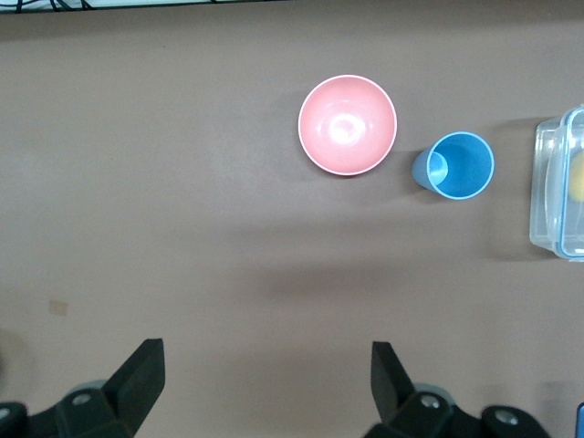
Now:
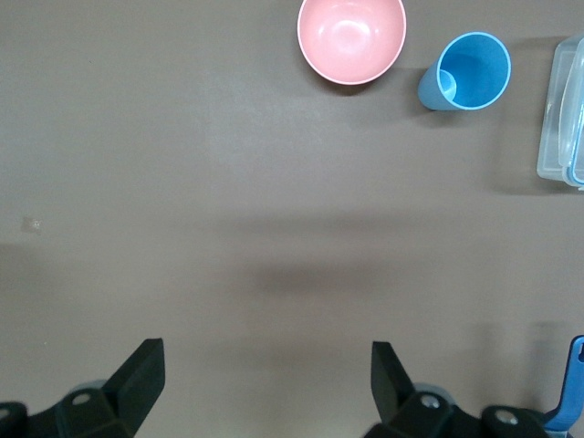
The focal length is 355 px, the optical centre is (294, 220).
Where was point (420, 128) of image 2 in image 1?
[416, 204]
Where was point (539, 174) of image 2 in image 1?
[532, 242]
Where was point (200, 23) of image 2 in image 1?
[209, 121]
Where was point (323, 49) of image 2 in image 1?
[322, 141]
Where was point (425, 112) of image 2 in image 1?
[420, 190]
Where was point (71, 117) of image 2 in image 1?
[94, 209]
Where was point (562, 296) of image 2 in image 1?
[566, 355]
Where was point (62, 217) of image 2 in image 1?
[86, 299]
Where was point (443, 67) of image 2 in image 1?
[433, 151]
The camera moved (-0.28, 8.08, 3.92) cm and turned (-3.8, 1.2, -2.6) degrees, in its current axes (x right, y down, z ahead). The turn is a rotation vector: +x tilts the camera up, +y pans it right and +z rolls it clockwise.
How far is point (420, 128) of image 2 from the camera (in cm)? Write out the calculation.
Same point in image 1: (416, 204)
Lens distortion: small
Without the rotation = (416, 204) rotated by (3.8, -1.2, 2.6) degrees = (409, 186)
Parallax in y = 186 - 128 = 58 px
Pixels from centre = 186 - 220 = -34 px
Depth = (focal length * move down - pixels from centre * move ahead) / parallax = (355 * 8.08 - (-34) * 3.92) / 58 = (2868.4 - (-133.28)) / 58 = 3001.68 / 58 = 51.8 cm
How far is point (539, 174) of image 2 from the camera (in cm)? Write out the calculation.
Same point in image 1: (532, 242)
Lens distortion: small
Without the rotation = (532, 242) rotated by (3.8, -1.2, 2.6) degrees = (520, 229)
Parallax in y = 229 - 174 = 55 px
Pixels from centre = 229 - 220 = 9 px
Depth = (focal length * move down - pixels from centre * move ahead) / parallax = (355 * 8.08 - 9 * 3.92) / 55 = (2868.4 - 35.28) / 55 = 2833.12 / 55 = 51.5 cm
